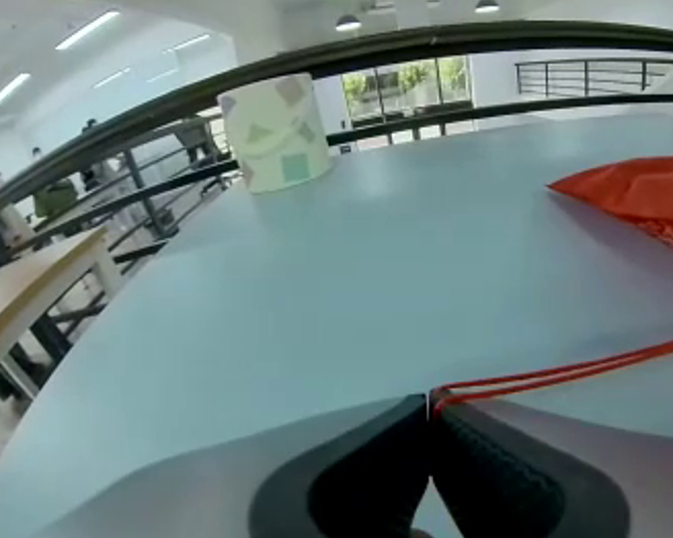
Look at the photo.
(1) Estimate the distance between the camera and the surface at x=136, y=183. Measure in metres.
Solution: 2.230 m
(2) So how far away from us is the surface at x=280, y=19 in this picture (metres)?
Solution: 5.021 m
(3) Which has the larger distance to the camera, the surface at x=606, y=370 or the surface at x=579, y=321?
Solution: The surface at x=579, y=321
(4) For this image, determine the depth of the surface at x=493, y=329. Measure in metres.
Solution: 0.162 m
